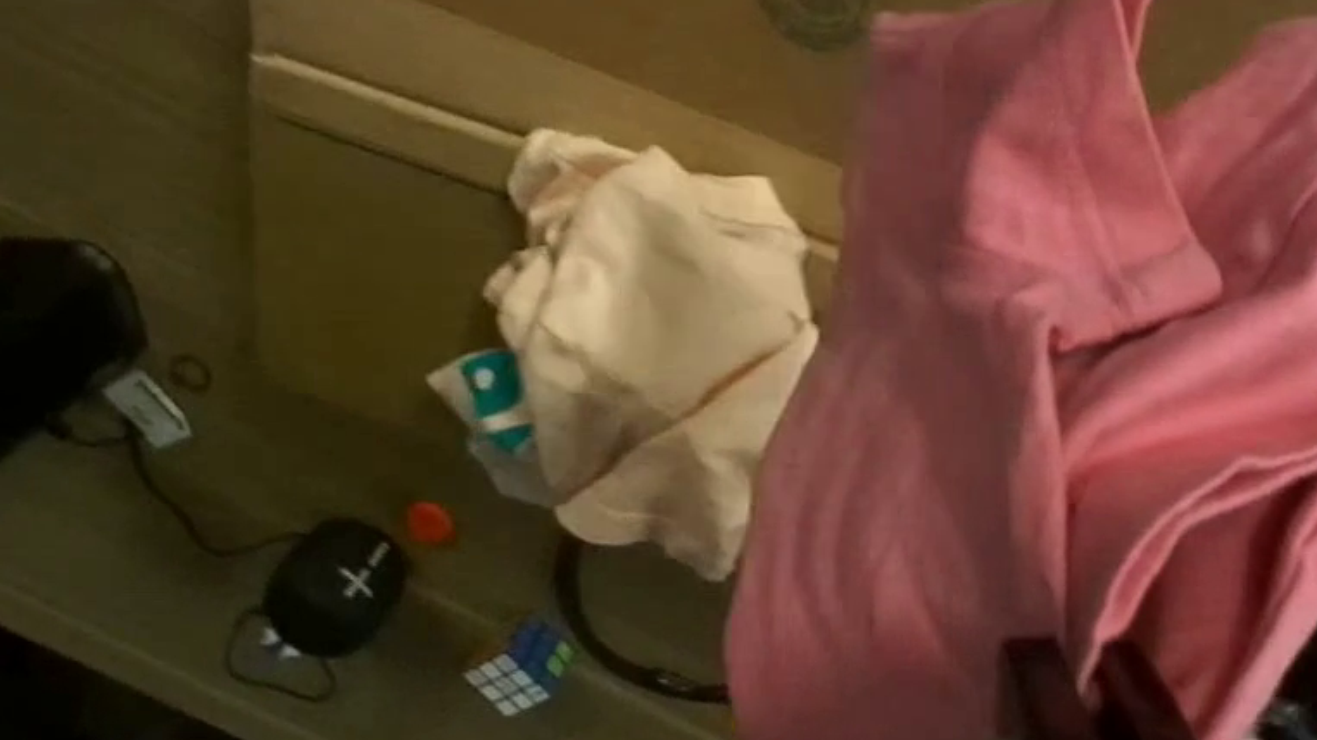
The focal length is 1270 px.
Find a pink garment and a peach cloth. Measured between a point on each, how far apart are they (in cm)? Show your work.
Pink garment: pixel (1114, 401), depth ≈ 16.1 cm
Peach cloth: pixel (655, 309), depth ≈ 51.7 cm
Difference in the image plane ≈ 13.8 cm
Depth difference = 51.7 - 16.1 = 35.6 cm
Total distance = sqrt(difference in the image plane^2 + depth difference^2) = sqrt(13.8^2 + 35.6^2) = 38.2 cm
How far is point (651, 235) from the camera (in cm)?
51.0
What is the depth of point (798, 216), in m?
0.539
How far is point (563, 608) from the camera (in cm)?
109.9
